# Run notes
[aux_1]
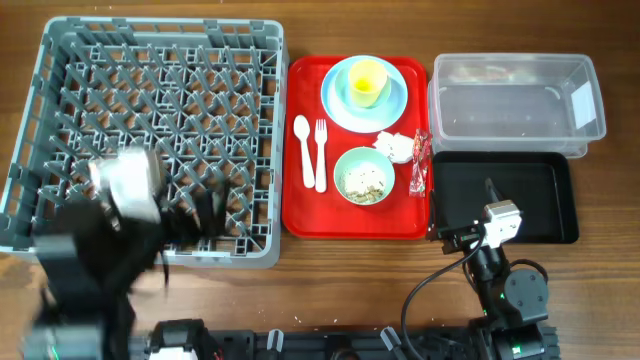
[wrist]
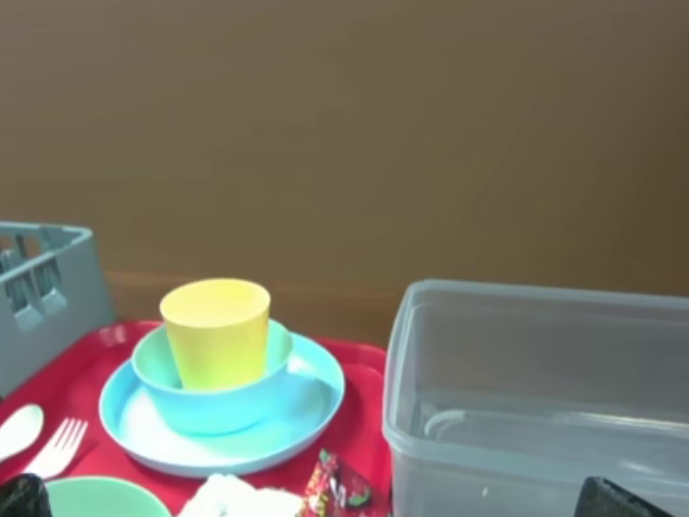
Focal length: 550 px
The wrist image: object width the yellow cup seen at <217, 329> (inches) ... 2.7
